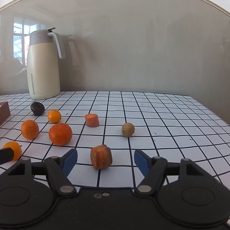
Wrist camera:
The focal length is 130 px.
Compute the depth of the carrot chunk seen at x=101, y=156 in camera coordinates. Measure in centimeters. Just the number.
16.8
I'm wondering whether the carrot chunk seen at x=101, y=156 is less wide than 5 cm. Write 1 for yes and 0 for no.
1
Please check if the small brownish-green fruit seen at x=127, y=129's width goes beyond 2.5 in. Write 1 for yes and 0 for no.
0
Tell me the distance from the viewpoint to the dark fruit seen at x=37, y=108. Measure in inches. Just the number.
13.0
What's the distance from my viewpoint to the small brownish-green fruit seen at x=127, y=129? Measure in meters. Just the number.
0.245
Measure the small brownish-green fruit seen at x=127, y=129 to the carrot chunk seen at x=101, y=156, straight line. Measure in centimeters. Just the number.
9.5
